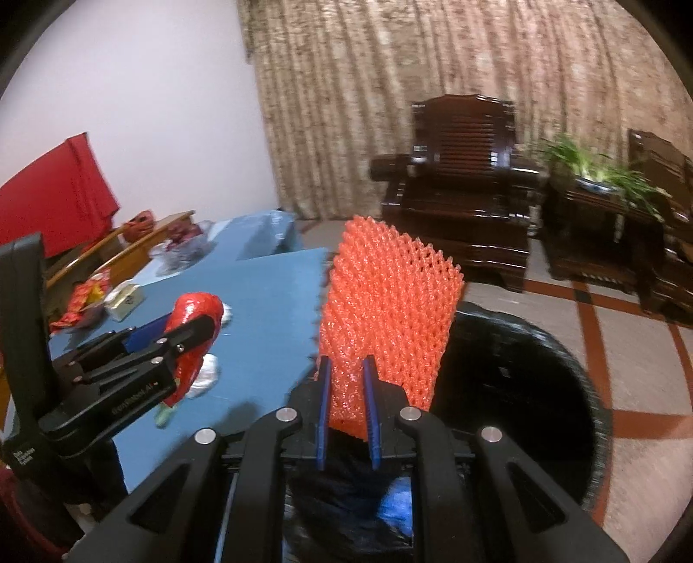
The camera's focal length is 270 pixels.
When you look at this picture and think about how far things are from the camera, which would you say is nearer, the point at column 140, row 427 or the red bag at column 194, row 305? the red bag at column 194, row 305
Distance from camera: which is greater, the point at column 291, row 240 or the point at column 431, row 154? the point at column 431, row 154
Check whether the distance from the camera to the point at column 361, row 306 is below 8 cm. nope
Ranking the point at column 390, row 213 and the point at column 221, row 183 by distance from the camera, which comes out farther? the point at column 221, row 183
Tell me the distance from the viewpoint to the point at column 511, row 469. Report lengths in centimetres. 5.0 cm
